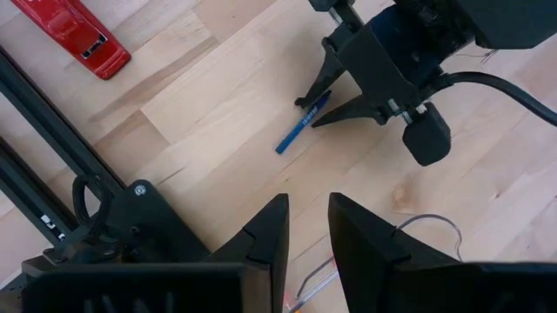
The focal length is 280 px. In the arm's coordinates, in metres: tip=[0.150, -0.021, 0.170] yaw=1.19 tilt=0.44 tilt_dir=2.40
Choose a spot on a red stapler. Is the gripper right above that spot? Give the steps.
Red stapler: pixel (63, 16)
Where the gripper would land: (262, 187)
Gap right in the image ≈ -0.169 m
Gap up in the image ≈ 0.141 m
Image right, in the arm's axes = (cos(yaw), sin(yaw)) = (cos(1.19), sin(1.19)) = (0.372, 0.928)
Image up, in the arm's axes = (-sin(yaw), cos(yaw)) = (-0.928, 0.372)
Move = gap right * image right + gap up * image up = -0.169 * (0.372, 0.928) + 0.141 * (-0.928, 0.372) = (-0.194, -0.104) m
New position = tip + move = (0.150, -0.021) + (-0.194, -0.104) = (-0.044, -0.125) m
Distance to move = sqrt((-0.194)^2 + (-0.104)^2) = 0.220 m
Lined up (within 0.02 m)? 0.220 >= 0.02, so no
